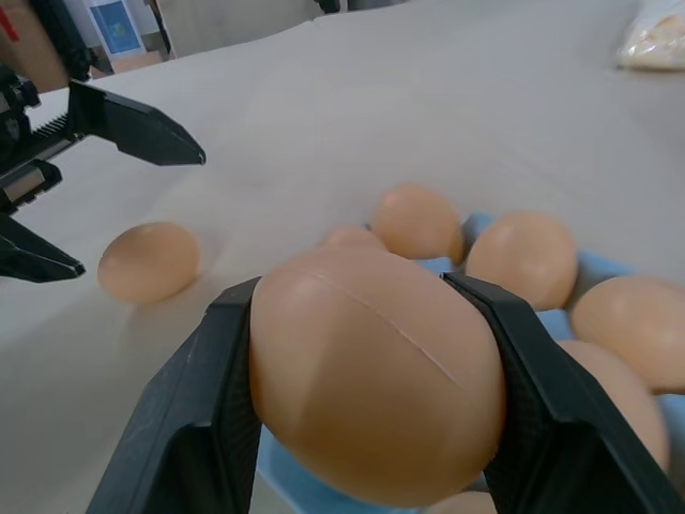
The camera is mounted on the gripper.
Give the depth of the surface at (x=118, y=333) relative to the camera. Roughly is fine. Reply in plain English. About 22cm.
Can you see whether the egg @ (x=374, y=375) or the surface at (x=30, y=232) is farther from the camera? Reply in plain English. It would be the surface at (x=30, y=232).
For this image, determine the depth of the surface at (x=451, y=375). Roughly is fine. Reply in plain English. Close to 6cm.
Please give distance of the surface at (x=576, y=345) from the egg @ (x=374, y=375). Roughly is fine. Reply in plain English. Roughly 9cm.
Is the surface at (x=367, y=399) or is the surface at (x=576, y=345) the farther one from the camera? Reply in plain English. The more distant is the surface at (x=576, y=345).
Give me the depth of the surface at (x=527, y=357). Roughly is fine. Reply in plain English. Estimated at 6cm.
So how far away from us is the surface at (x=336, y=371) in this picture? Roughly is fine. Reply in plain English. It's 6cm away.
